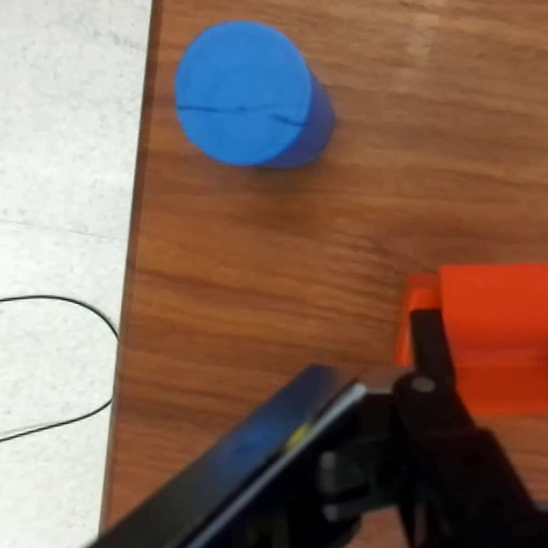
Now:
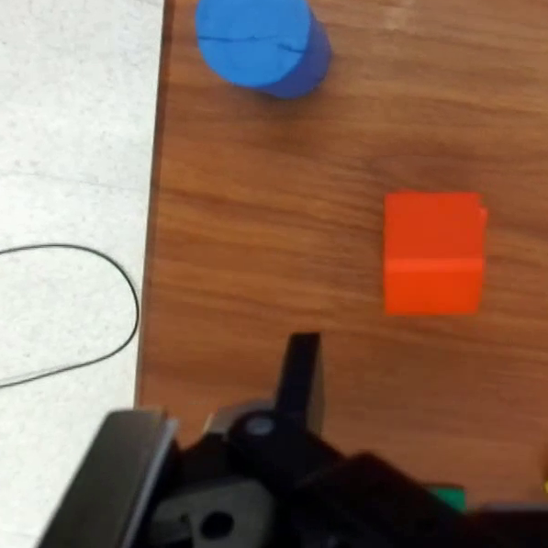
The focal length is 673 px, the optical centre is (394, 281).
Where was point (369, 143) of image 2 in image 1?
[376, 220]
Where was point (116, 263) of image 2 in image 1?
[102, 316]
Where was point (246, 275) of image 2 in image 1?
[232, 368]
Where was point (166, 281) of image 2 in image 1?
[141, 375]
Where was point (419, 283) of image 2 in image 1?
hidden
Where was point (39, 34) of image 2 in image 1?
[33, 82]
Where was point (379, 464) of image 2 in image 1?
on the gripper
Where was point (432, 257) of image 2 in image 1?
moved
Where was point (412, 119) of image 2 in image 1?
[425, 193]
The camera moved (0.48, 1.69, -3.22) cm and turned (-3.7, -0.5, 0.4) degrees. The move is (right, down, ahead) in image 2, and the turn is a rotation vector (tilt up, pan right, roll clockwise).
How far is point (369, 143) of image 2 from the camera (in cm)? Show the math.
Same point in image 1: (376, 220)
Lens distortion: small
Corrected for the turn = (376, 220) rotated by (3.7, 0.5, -0.4) degrees = (381, 176)
Parallax in y = 176 − 143 = 33 px
Pixels from centre = 176 − 281 = -105 px
Depth = (focal length × move down − pixels from centre × move ahead) ÷ parallax = (673 × 1.69 − (-105) × (-3.22)) ÷ 33 = (1137.37 − 338.1) ÷ 33 = 799.27 ÷ 33 = 24.2 cm
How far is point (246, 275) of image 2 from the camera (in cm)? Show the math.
Same point in image 1: (232, 368)
Lens distortion: small
Corrected for the turn = (232, 368) rotated by (3.7, 0.5, -0.4) degrees = (240, 325)
Parallax in y = 325 − 275 = 50 px
Pixels from centre = 325 − 281 = 44 px
Depth = (focal length × move down − pixels from centre × move ahead) ÷ parallax = (673 × 1.69 − 44 × (-3.22)) ÷ 50 = (1137.37 − (-141.68)) ÷ 50 = 1279.05 ÷ 50 = 25.6 cm
